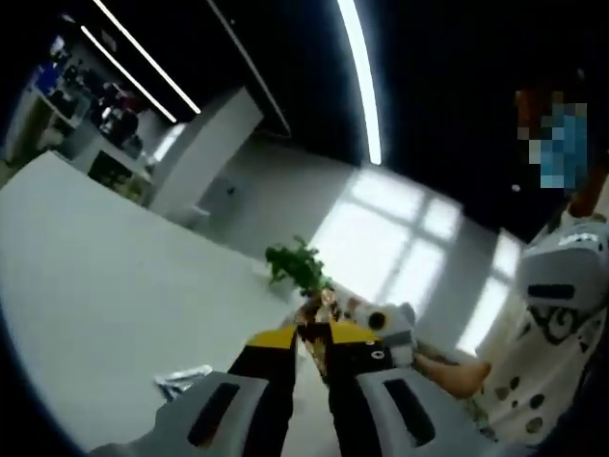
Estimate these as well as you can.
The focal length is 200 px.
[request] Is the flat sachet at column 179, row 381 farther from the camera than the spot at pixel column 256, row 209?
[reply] No.
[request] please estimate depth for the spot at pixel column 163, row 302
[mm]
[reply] 351 mm.
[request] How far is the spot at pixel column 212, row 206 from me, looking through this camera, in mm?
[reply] 3413 mm.
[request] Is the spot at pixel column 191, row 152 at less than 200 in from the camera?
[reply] Yes.
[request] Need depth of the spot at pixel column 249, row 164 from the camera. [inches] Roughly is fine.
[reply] 139 in.
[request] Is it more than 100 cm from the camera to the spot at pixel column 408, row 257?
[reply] Yes.
